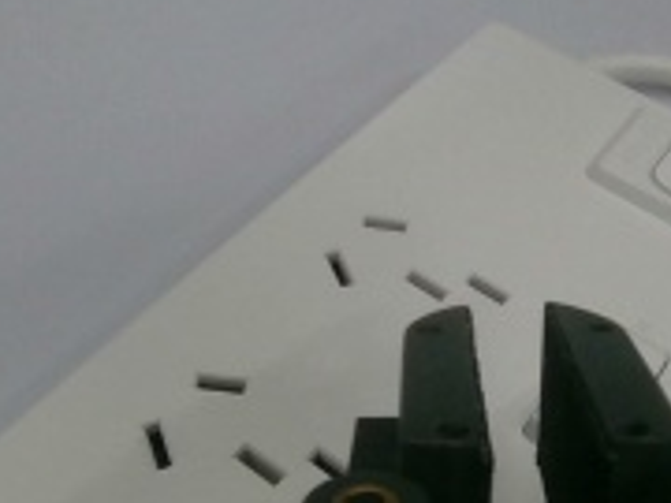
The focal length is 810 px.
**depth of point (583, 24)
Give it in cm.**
23.6 cm from the camera.

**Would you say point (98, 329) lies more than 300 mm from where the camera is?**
no

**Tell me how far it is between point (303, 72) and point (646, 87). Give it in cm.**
Around 9.4 cm.

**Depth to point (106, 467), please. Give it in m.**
It's 0.122 m away.

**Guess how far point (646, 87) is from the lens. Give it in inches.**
8.7 in or so.

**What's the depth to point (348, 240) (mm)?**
I'd say 151 mm.

